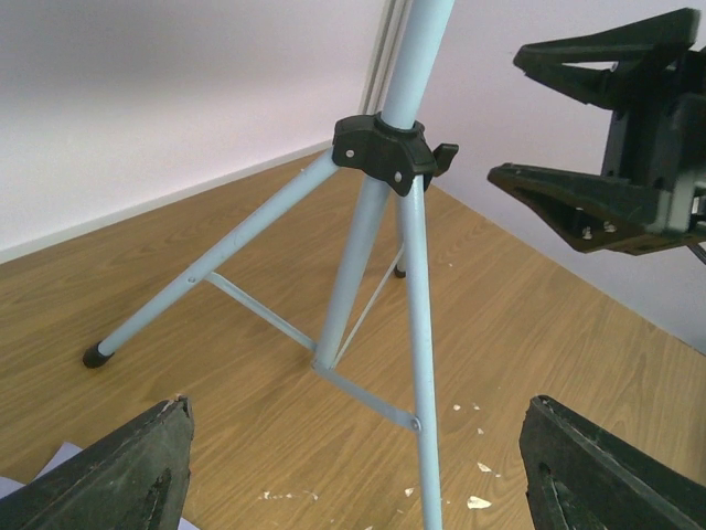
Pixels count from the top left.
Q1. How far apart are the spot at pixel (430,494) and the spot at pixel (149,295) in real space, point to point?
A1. around 33.9 cm

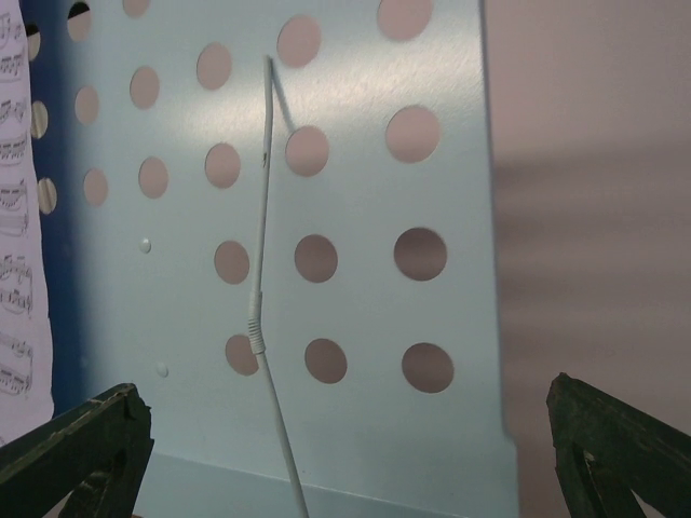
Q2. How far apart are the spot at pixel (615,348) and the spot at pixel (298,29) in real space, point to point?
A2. around 16.9 cm

